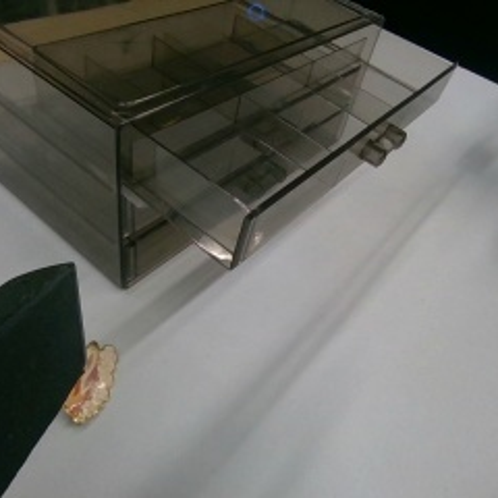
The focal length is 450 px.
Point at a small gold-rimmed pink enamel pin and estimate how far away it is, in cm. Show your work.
Position in the image: (92, 391)
Endpoints: (78, 421), (109, 345)
Apparent span = sqrt((109 - 78)^2 + (421 - 345)^2) = 82 px
True span: about 3.7 cm
Depth = focal length * true span / apparent span = 450 * 3.7 / 82 = 20.3 cm
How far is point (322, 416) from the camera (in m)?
0.223
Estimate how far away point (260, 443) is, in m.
0.208
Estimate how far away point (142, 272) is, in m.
0.249
